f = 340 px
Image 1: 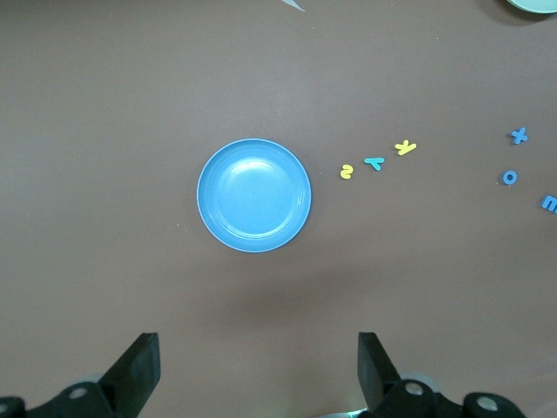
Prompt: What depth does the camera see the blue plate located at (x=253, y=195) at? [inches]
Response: 23.6

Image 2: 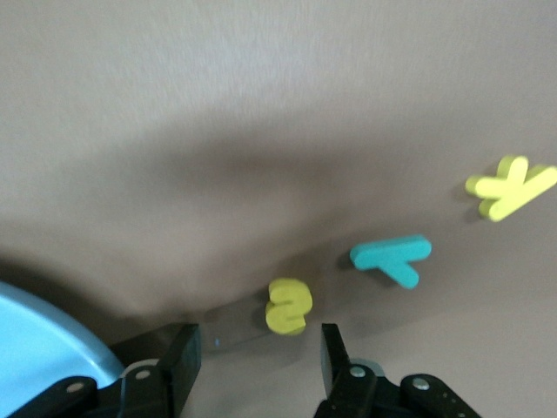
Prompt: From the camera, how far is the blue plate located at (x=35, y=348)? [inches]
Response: 5.7

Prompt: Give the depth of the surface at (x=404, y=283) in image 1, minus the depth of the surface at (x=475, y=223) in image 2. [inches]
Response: 18.8

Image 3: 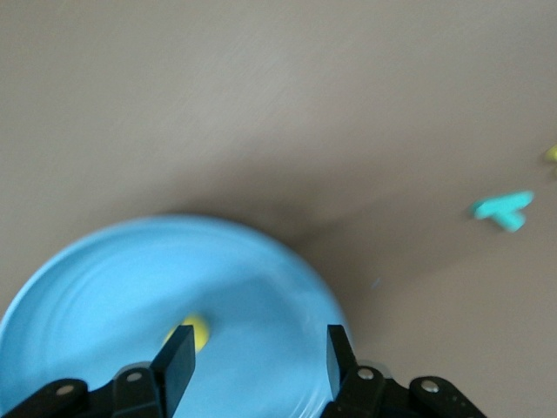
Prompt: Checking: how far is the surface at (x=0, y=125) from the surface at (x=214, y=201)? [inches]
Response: 4.7

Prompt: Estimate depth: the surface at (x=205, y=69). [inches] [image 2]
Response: 5.1

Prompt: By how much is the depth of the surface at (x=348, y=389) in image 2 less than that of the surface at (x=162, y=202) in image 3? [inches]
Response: 3.6

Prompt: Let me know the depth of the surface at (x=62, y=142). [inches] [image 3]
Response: 7.2

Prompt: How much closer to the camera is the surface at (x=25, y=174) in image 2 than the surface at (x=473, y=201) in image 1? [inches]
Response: 18.8

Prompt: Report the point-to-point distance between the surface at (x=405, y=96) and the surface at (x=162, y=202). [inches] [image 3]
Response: 6.1

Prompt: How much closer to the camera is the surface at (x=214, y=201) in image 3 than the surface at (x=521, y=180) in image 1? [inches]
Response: 16.2

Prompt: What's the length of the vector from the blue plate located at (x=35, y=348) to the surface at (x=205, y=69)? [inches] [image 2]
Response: 5.4

